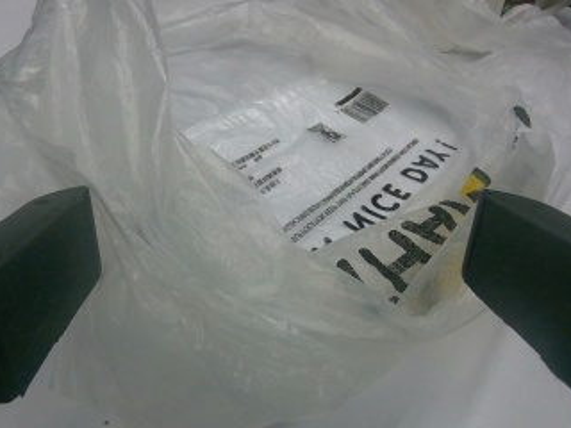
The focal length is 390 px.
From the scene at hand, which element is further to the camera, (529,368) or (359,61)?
(359,61)

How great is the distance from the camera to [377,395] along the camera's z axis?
150 mm

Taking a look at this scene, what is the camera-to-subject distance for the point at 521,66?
27.7 cm

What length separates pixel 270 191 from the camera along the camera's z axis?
21.0 centimetres

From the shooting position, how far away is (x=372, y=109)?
284mm

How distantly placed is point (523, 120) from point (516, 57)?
2.11 inches

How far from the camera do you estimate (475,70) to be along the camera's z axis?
28.7 cm

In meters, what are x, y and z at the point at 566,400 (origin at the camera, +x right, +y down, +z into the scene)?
(0.113, 0.076, 0.165)

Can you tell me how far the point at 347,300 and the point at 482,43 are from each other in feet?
0.813

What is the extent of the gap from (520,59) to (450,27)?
0.051 meters

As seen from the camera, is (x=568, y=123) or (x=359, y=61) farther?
(x=359, y=61)

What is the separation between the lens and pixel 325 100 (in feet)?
0.916

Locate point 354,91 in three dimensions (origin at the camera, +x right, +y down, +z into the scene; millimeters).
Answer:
(50, -91, 293)

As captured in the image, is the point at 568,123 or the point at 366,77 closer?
the point at 568,123

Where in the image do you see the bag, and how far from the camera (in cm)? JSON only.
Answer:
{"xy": [279, 179], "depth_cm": 21.8}

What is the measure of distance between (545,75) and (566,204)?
87mm

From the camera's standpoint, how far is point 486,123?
257 mm

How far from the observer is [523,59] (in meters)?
0.275
